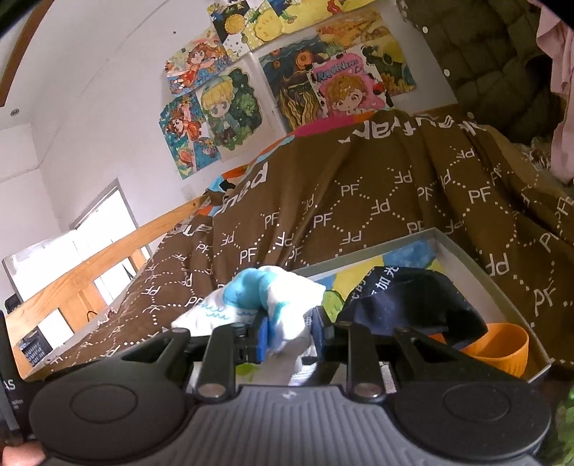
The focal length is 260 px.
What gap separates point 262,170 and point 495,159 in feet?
1.64

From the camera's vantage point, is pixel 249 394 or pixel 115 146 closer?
pixel 249 394

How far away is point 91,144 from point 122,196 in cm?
47.2

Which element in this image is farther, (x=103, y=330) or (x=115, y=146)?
(x=115, y=146)

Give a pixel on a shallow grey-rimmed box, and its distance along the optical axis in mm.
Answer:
[466, 258], 232 mm

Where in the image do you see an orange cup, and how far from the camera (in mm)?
[499,346], 123 mm

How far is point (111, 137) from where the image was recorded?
3.927 feet

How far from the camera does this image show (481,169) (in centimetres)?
29.3

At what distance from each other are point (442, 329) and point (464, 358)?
85mm

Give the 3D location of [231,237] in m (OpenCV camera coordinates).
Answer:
(-0.115, -0.022, 0.514)

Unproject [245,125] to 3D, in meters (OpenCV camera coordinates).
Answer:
(-0.183, -0.500, 0.990)

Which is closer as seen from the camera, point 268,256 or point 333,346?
point 333,346

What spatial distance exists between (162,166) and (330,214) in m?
1.08

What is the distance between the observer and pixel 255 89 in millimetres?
913

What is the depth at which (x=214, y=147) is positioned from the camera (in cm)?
106.3

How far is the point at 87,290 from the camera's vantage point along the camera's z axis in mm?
490

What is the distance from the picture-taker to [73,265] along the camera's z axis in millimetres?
1564

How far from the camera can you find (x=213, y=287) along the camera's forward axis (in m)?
0.47

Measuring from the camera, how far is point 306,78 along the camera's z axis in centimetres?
84.4
